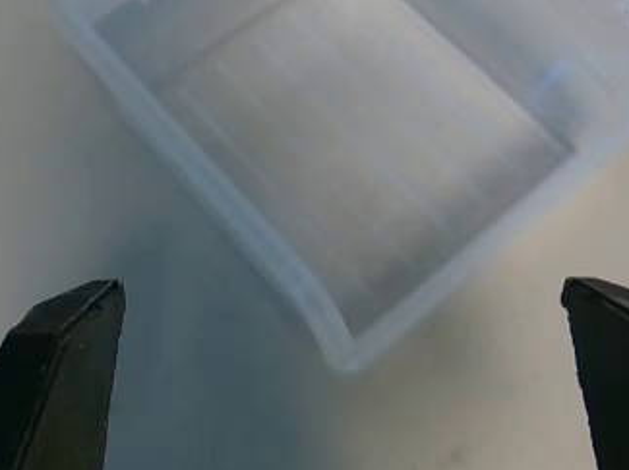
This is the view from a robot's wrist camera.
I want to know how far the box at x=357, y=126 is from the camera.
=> 0.212 metres
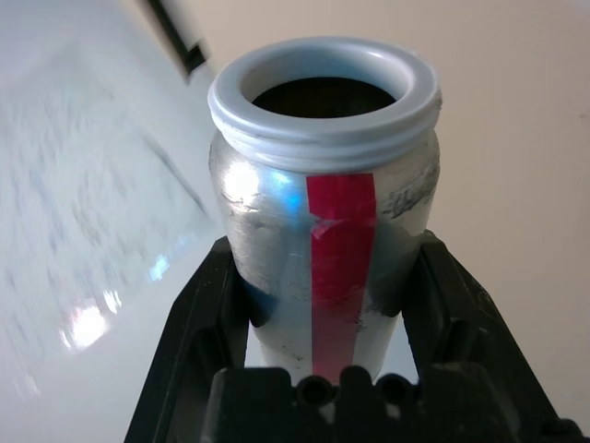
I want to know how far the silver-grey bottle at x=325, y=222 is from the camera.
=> 0.067 metres
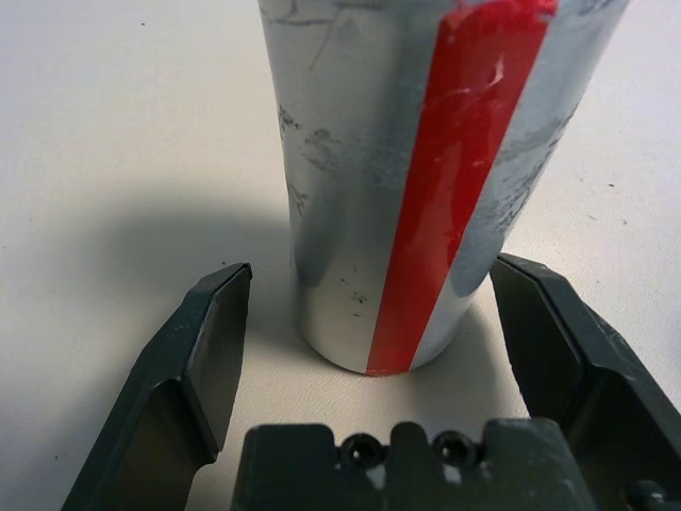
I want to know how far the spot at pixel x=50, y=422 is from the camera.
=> 0.116 metres
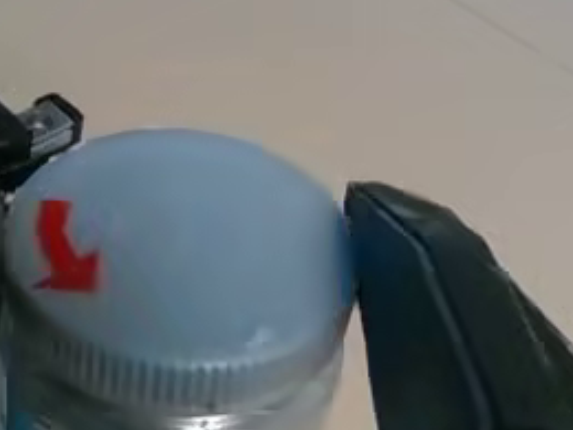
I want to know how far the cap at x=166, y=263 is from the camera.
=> 0.116 metres
